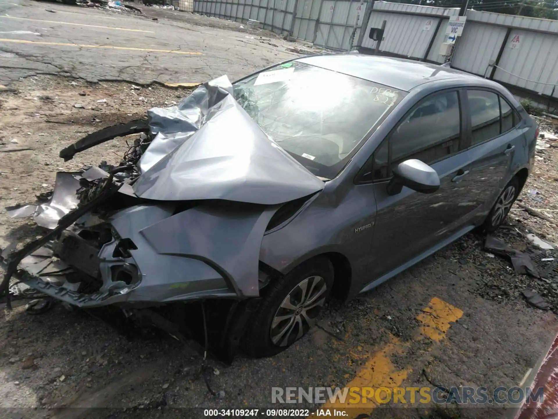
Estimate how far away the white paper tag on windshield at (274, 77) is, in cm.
340.2
